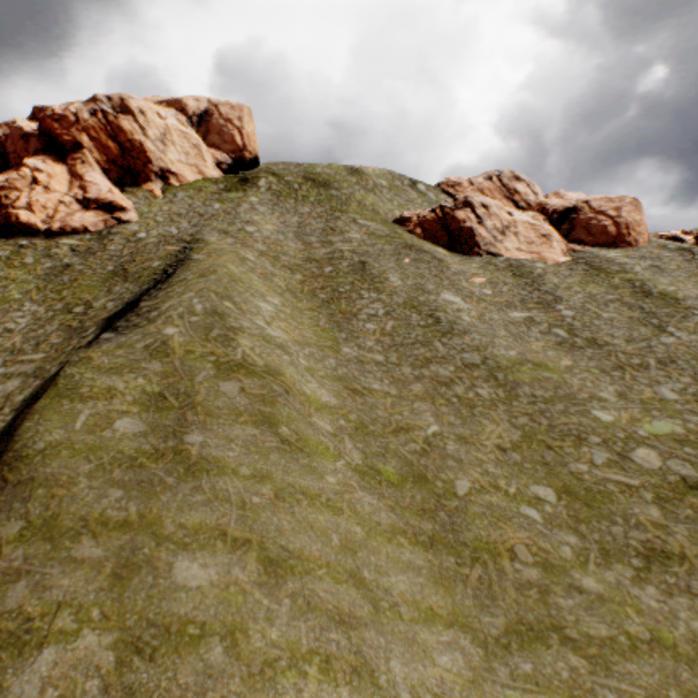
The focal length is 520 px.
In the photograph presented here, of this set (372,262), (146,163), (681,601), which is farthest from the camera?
(146,163)

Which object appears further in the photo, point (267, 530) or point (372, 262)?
point (372, 262)

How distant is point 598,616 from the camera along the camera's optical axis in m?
17.1

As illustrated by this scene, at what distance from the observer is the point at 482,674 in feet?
48.8

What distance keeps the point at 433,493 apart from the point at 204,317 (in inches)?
581

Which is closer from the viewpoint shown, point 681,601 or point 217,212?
point 681,601

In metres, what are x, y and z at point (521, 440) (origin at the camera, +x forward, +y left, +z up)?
(25.19, -8.35, -4.36)

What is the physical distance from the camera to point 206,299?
29047 millimetres

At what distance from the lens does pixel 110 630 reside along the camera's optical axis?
13069 millimetres

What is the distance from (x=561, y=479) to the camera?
22829 mm

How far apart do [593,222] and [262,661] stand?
2036 inches

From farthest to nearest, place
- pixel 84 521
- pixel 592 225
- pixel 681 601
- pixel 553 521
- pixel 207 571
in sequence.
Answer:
pixel 592 225
pixel 553 521
pixel 681 601
pixel 84 521
pixel 207 571

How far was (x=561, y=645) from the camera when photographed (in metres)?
16.0

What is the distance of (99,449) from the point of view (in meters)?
19.1

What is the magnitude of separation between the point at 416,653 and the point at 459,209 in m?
45.2

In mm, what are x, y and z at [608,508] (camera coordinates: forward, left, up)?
(21305, -10588, -6436)

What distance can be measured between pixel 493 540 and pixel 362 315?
19.3 m

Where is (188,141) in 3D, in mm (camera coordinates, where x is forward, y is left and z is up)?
(62084, 19571, 25436)

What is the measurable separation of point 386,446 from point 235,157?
180ft

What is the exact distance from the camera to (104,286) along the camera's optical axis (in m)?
40.2

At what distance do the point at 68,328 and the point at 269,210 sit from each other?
88.0ft

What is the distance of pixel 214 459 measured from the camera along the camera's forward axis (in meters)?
19.2

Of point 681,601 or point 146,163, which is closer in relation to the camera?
point 681,601
